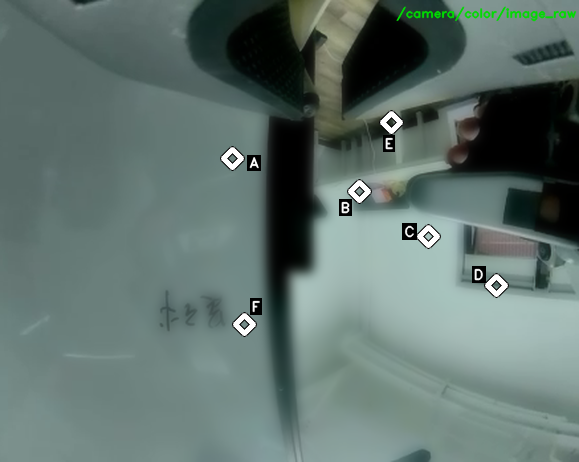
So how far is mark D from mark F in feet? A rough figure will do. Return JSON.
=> {"result_ft": 7}
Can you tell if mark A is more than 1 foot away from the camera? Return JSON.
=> {"result": false}
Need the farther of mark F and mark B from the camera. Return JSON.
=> {"result": "mark B"}
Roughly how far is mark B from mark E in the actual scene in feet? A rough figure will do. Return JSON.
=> {"result_ft": 3}
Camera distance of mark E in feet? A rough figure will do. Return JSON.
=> {"result_ft": 6}
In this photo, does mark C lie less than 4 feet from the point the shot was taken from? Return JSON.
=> {"result": false}
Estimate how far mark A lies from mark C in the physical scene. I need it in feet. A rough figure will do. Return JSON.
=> {"result_ft": 7}
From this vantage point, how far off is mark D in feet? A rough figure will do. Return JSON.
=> {"result_ft": 4}
